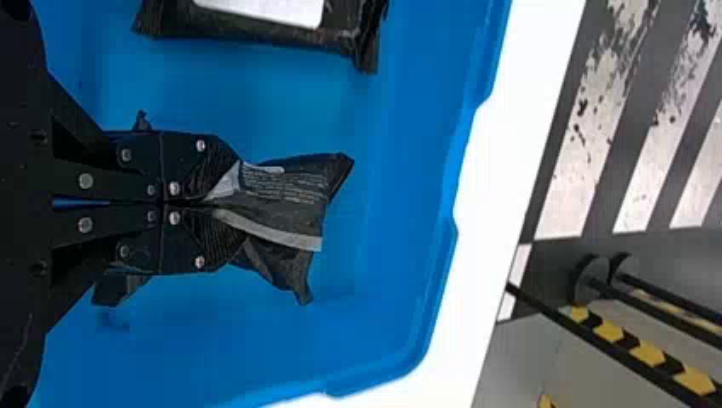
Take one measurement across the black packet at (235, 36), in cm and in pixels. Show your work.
Real size ~ 12.5 cm
Edge pixels: (152, 36), (378, 36)
Size in pixels = 378 - 152 = 226 px
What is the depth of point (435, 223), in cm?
24.8
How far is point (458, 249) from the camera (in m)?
0.368
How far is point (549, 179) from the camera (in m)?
1.668
